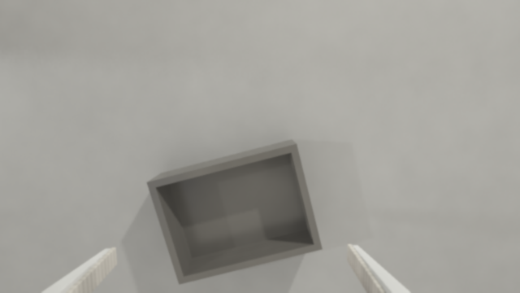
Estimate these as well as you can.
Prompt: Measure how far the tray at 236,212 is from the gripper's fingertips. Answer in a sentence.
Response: The gap between the jaw tips and the tray is about 9.2 cm.

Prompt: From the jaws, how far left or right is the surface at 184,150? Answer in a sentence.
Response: Taken left-right from the claw, the surface at 184,150 is located 4.3 cm to the left.

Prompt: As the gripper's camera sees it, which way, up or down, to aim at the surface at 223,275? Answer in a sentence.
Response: For the jaws to point directly at the surface at 223,275, the camera frame direction is down.

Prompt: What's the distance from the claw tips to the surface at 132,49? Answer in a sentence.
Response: Distance from the claw tips to the surface at 132,49 is estimated at 16.3 cm.

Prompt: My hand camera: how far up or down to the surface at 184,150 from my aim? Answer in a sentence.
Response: The vertical component of the surface at 184,150's offset from the gripper axis, in the wrist image, is 3.4 cm up.

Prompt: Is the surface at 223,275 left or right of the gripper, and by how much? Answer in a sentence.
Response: The side-to-side move that centers the gripper on the surface at 223,275 is 1.6 cm to the left.

